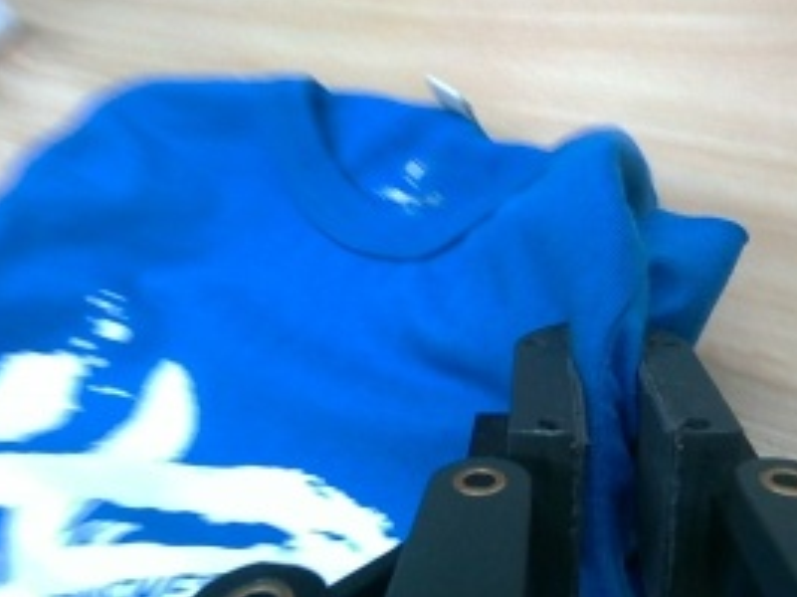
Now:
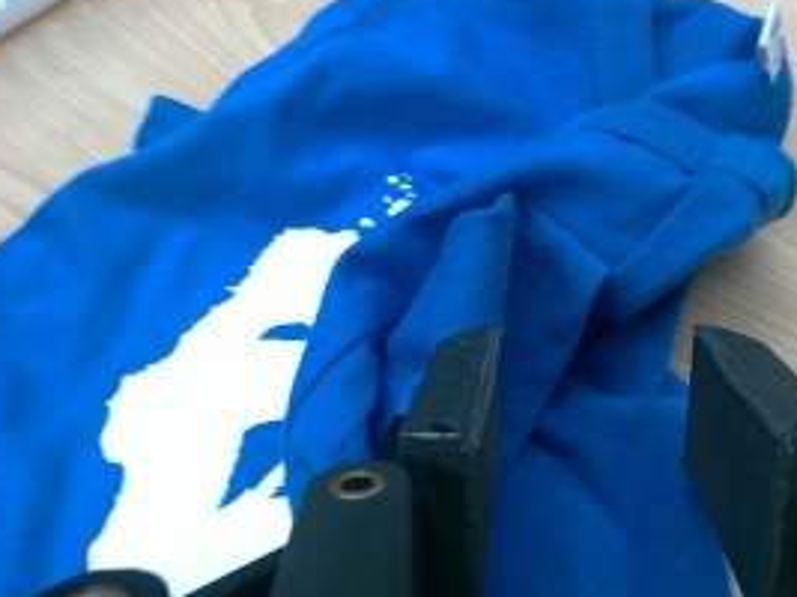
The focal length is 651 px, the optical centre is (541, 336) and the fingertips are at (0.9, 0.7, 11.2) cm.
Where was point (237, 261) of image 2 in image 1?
out of view
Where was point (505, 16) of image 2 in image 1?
[194, 131]
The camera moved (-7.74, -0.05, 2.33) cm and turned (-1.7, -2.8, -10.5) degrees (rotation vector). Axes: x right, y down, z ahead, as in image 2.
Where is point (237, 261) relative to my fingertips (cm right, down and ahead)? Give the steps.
Match in image 1: out of view, so can't triangulate
Estimated depth ~ 16.9 cm
Right of the camera = (x - centre x) * depth / focal length = (237 - 541) * 16.9 / 651 = -7.9 cm
Down from the camera = (y - centre y) * depth / focal length = (261 - 336) * 16.9 / 651 = -1.9 cm
Offset = (right, down, depth) - fingertips = (-7.9, -1.9, 16.9) - (0.9, 0.7, 11.2) = (-8.8, -2.6, 5.7) cm
If I closed now, would that point be between the fingertips? no
